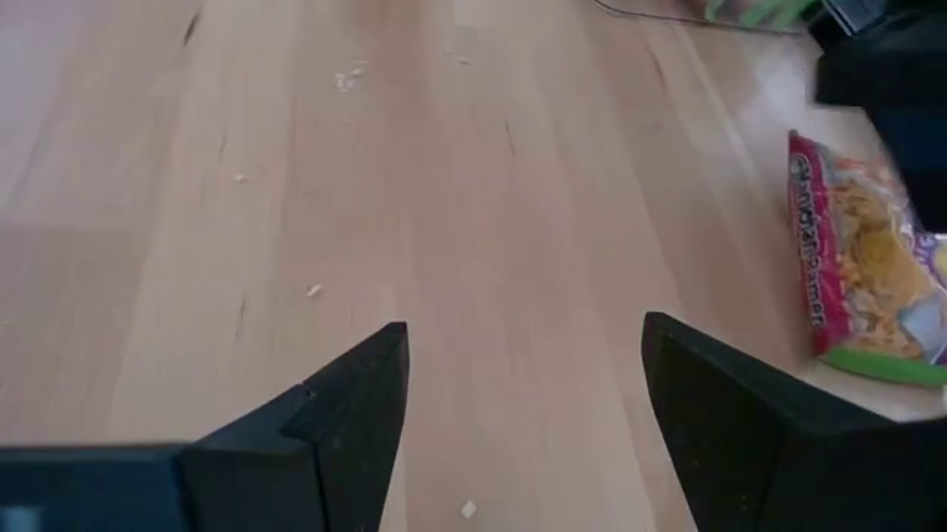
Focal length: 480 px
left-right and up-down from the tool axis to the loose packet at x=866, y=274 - 18.1 centimeters right, 2.9 centimeters down
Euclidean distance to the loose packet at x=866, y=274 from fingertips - 21.9 centimeters
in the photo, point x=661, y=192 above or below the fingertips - above
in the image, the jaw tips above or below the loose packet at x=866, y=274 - below
